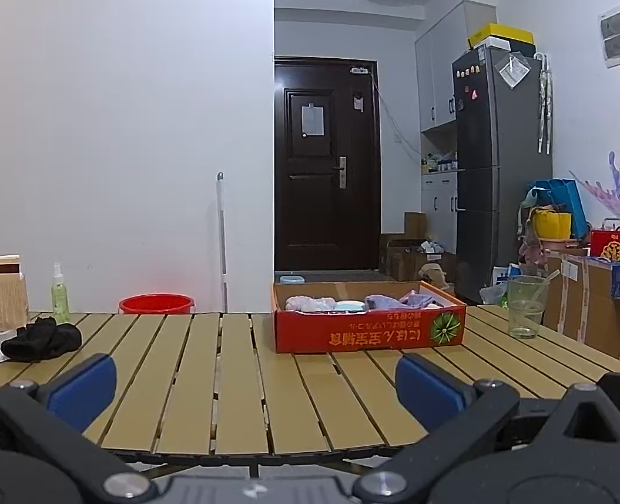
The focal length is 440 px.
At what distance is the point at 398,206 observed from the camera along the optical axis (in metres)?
4.380

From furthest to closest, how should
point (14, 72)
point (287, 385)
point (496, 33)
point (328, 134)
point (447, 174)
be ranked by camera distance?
point (328, 134) → point (447, 174) → point (496, 33) → point (14, 72) → point (287, 385)

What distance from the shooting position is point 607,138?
211.2 cm

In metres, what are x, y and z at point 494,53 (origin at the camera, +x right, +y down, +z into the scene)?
(1.248, -1.287, 2.507)

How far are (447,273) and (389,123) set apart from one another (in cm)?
168.6

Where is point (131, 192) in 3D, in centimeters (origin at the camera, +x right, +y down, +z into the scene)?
(-79.6, -27.2, 185.3)

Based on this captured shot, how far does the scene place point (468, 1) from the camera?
9.971 ft

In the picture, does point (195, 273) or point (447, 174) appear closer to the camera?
point (195, 273)

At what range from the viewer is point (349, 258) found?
4.392 meters

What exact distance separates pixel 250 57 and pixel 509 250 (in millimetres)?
1963

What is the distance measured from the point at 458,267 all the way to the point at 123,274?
2.317 metres

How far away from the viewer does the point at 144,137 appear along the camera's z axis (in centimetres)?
182.9

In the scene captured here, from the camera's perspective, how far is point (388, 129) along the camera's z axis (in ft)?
13.992

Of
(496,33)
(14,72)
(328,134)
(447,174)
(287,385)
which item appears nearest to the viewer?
(287,385)

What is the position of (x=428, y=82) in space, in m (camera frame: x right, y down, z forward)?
(1.187, -1.629, 3.958)

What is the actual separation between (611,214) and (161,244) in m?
2.404

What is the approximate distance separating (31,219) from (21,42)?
0.923 meters

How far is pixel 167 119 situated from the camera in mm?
1834

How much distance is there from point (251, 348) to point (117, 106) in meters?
1.571

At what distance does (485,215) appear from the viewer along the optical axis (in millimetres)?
2742

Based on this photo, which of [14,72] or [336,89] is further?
[336,89]

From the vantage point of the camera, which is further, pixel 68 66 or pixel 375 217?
pixel 375 217

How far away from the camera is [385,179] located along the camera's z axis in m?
4.329
